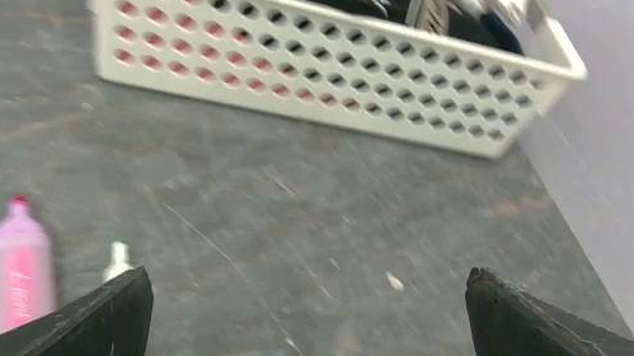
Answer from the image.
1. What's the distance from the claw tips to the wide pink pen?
0.141 metres away.
